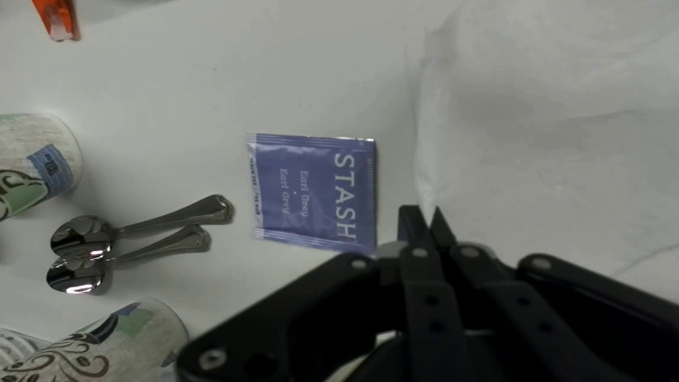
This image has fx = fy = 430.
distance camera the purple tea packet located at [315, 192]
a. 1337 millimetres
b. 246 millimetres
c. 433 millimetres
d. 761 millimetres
b
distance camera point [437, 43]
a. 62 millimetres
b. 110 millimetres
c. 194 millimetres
c
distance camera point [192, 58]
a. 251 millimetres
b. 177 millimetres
a
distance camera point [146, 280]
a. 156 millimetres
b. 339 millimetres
b
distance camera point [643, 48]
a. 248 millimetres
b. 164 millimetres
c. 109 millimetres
b
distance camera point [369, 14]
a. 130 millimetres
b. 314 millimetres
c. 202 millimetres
c
